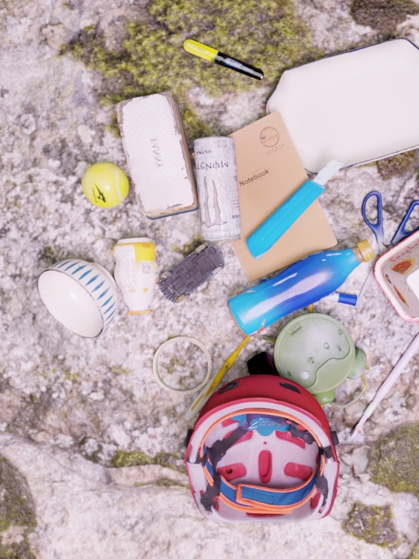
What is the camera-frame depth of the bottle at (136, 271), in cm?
101.9
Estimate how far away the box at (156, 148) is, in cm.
101.8
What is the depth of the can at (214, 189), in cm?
100.9
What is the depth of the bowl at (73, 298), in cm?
100.5
